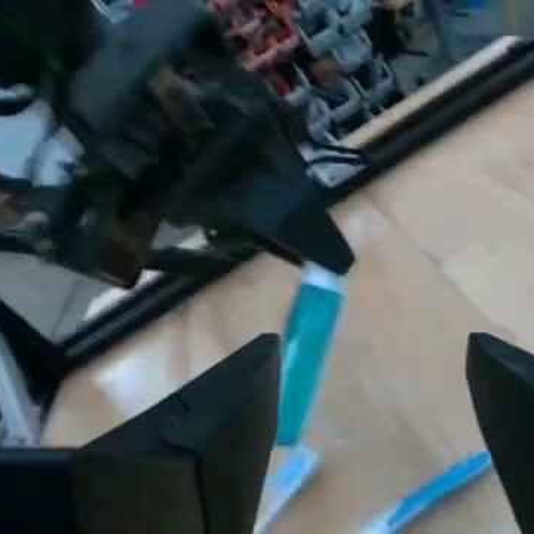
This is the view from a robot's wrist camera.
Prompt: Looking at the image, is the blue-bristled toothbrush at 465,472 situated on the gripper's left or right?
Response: Right, judging by the image.

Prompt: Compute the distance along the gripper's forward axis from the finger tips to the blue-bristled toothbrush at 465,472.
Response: Close to 8.9 cm.

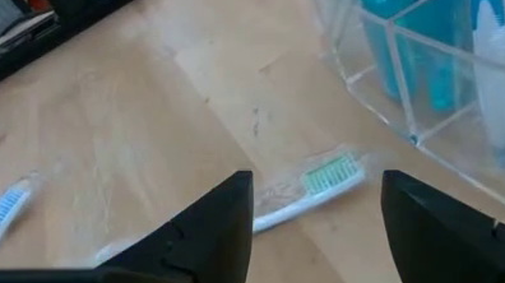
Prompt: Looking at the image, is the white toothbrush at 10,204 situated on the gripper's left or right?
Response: Left, judging by the image.

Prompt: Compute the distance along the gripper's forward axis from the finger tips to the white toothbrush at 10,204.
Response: Close to 16.7 cm.

